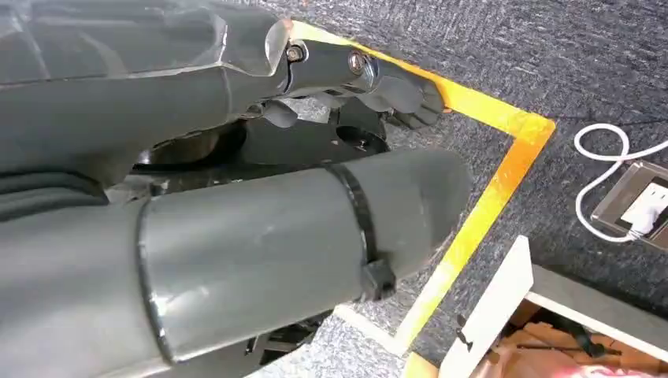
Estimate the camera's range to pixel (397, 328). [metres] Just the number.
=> 0.856
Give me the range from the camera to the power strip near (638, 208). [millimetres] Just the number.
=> 533
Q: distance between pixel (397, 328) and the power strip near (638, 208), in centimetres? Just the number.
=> 56.4
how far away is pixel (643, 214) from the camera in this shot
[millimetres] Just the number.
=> 532
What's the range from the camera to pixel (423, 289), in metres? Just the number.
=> 0.778
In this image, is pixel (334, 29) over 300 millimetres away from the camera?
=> Yes.
